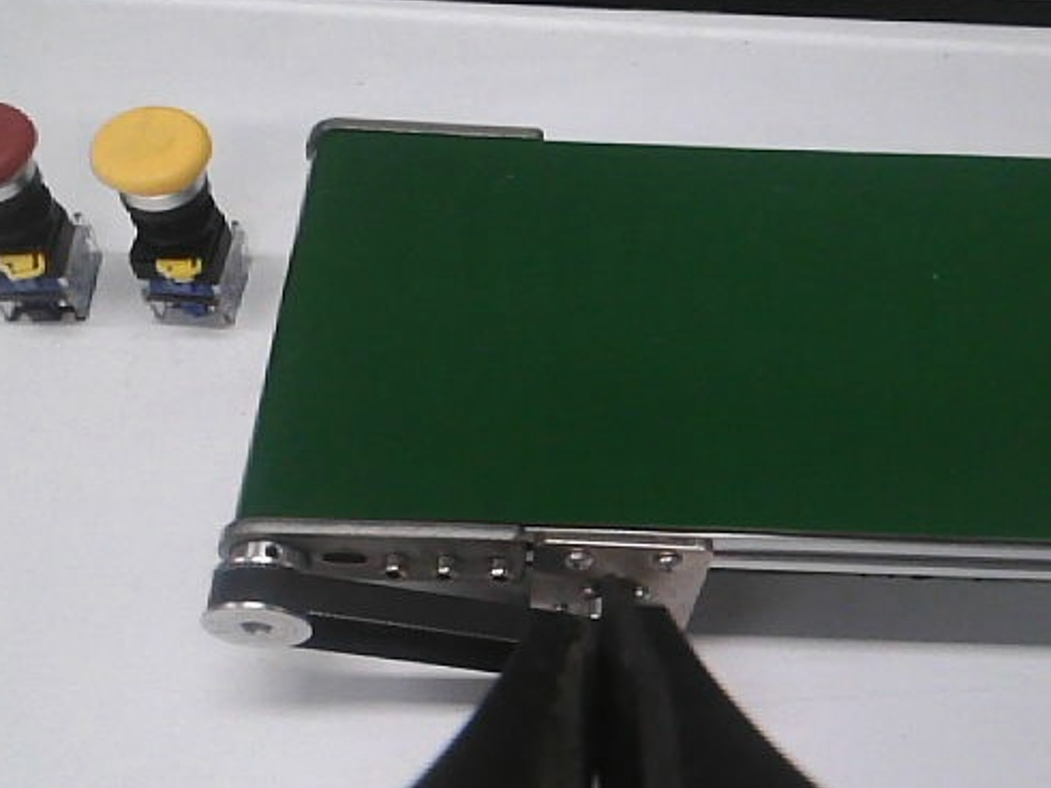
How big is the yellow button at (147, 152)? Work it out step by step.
True size ≈ 3.6 cm
Opposite edges: (93, 152), (210, 152)
Apparent size = 210 − 93 = 117 px
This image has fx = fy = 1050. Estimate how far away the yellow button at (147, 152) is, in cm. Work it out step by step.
Depth = focal length × true size / apparent size = 1050 × 3.6 / 117 = 32.3 cm
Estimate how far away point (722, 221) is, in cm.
35.0
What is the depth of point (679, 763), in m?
0.079
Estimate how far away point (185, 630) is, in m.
0.336
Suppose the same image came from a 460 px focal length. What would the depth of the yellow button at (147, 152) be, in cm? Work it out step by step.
Depth = focal length × true size / apparent size = 460 × 3.6 / 117 = 14.2 cm
